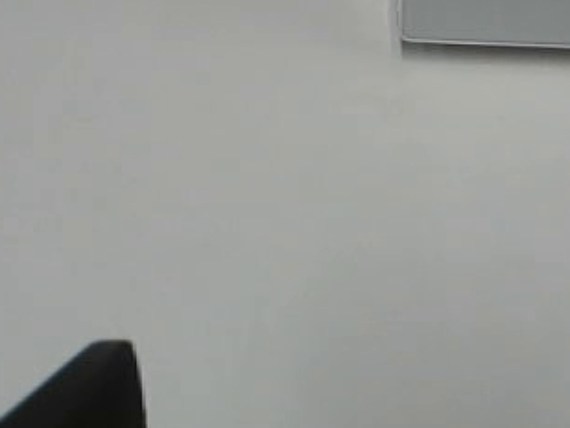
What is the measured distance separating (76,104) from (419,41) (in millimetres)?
198

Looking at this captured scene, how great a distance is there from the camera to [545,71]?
1.719ft

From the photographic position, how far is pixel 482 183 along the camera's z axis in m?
0.473

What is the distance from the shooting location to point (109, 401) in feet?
0.357

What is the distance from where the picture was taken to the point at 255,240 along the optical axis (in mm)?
459

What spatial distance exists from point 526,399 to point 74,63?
0.325 m

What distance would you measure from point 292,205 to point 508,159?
0.119 m

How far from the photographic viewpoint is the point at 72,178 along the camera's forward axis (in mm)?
492

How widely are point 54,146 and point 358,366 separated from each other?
212 mm

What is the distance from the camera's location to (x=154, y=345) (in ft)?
1.391

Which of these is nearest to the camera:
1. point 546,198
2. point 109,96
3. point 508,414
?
point 508,414

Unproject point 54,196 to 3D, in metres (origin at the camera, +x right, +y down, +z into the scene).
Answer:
(-0.117, -0.009, 0.484)

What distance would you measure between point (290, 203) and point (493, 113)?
0.130m

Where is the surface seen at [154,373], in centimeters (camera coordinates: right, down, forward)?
(-5.7, 7.0, 41.5)

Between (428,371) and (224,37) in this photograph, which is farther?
(224,37)

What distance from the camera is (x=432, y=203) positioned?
46.7cm

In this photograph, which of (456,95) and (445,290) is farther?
(456,95)

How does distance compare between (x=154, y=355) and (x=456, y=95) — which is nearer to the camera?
(x=154, y=355)

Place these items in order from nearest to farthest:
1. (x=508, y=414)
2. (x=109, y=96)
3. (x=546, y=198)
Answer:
(x=508, y=414) → (x=546, y=198) → (x=109, y=96)

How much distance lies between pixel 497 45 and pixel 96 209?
243 mm

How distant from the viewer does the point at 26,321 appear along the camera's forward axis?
0.437 m

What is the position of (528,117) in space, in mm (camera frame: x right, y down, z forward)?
(137, -55, 501)

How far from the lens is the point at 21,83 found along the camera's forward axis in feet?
1.776
